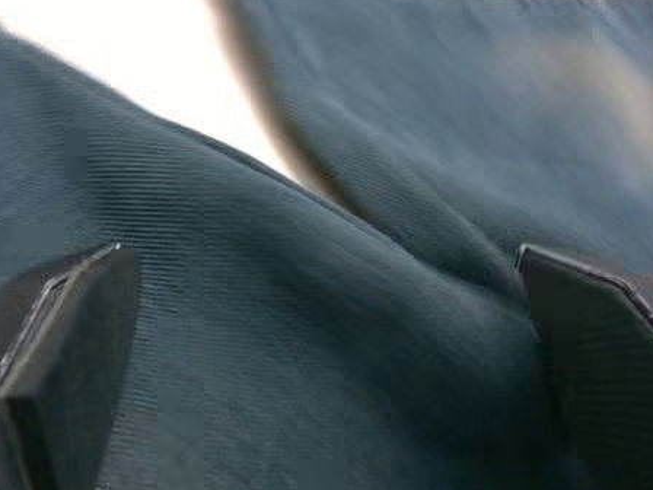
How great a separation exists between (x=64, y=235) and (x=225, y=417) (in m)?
0.043

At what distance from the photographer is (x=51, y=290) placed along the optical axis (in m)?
0.067

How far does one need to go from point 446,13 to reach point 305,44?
0.058 m

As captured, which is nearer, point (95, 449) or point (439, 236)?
point (95, 449)

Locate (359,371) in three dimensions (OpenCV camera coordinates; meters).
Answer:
(0.005, 0.021, 0.094)

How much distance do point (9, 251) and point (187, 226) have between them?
30mm

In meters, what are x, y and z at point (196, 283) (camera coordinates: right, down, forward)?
(-0.023, 0.007, 0.099)

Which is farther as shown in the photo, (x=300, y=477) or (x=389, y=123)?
(x=389, y=123)

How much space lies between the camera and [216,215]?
103 mm

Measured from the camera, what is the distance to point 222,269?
0.100 m

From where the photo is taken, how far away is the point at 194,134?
0.424ft

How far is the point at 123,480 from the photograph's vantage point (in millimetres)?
79

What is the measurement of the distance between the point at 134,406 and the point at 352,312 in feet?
0.122

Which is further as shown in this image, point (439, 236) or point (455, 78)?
point (455, 78)

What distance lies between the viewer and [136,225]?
0.102m

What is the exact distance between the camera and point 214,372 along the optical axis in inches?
3.58

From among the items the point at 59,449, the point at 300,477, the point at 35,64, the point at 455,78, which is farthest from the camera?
the point at 455,78

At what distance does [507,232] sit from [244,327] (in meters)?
0.059

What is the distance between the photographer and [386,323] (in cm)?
9.4

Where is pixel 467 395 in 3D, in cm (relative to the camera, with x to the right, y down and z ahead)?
(2.1, 2.3, 8.9)

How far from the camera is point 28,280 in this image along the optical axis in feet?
0.226

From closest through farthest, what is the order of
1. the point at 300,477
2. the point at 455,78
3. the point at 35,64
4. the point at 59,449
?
the point at 59,449
the point at 300,477
the point at 35,64
the point at 455,78

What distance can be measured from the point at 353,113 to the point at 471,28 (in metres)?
0.077
